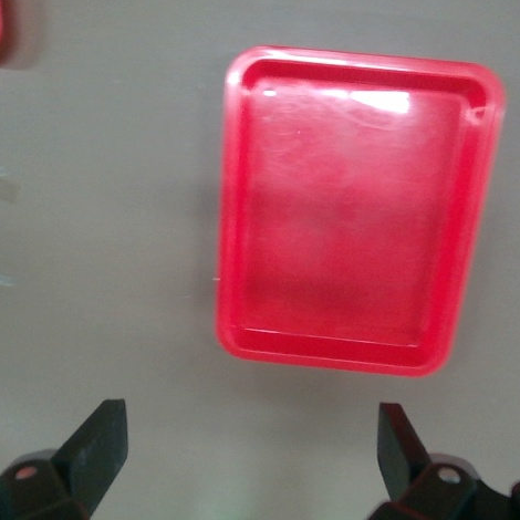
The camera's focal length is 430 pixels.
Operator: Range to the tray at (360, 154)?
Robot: 44.8 cm
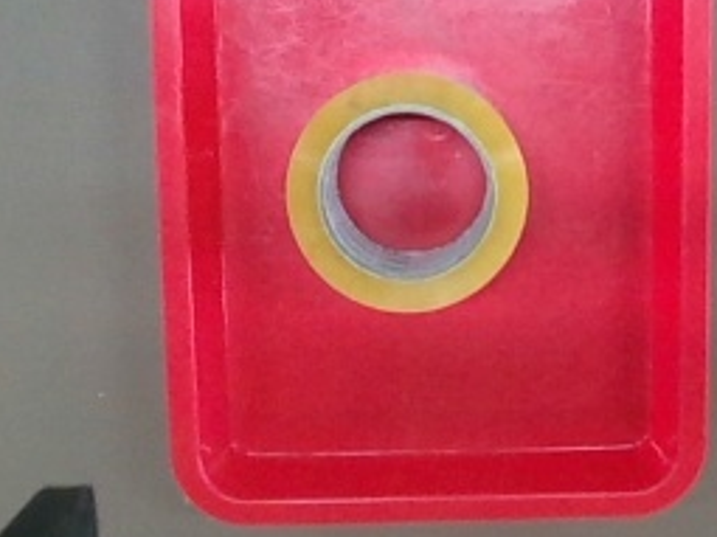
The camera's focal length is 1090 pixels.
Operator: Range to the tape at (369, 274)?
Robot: 50.1 cm
